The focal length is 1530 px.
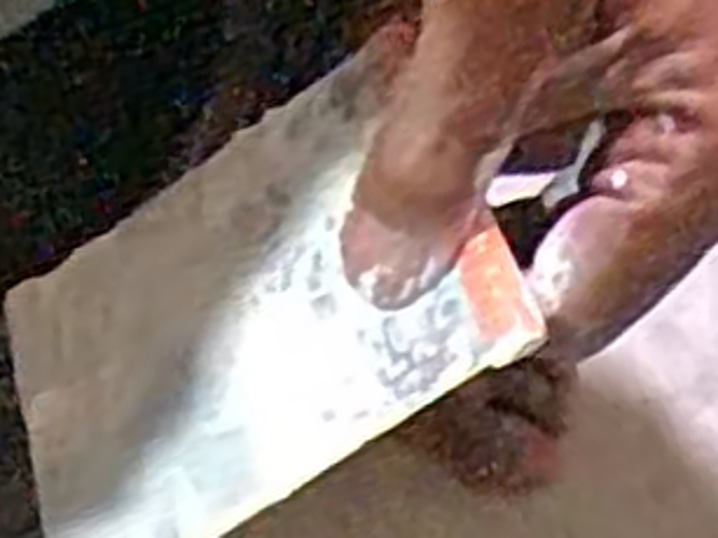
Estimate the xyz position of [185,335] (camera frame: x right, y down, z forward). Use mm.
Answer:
(-33, 13, 291)

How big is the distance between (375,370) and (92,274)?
7.6 centimetres

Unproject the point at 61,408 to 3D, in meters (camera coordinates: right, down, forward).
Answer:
(-0.058, 0.027, 0.299)

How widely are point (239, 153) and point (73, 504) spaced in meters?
0.074

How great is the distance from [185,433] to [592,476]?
30.3 centimetres

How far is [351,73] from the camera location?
296 mm

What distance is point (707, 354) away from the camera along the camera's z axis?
0.590 meters

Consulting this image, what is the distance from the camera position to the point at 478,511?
55.2cm

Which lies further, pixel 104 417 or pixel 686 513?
pixel 686 513

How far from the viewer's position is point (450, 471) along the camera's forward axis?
1.826ft

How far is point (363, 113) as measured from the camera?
0.950 ft

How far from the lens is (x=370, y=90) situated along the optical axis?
291 mm

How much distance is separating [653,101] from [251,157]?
0.085 meters

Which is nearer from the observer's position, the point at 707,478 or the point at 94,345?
the point at 94,345

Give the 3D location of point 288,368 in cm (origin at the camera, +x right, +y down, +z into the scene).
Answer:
(-1.2, 1.8, 27.3)

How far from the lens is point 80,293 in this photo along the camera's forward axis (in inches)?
12.14

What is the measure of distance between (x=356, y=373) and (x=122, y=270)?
6.6cm

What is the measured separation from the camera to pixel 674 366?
0.586 m

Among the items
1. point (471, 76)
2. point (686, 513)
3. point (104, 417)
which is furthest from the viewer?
point (686, 513)

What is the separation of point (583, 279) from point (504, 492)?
31.2 centimetres

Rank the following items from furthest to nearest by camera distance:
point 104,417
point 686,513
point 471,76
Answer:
1. point 686,513
2. point 104,417
3. point 471,76

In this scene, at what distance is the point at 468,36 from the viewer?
0.812 ft

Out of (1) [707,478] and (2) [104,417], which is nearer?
(2) [104,417]
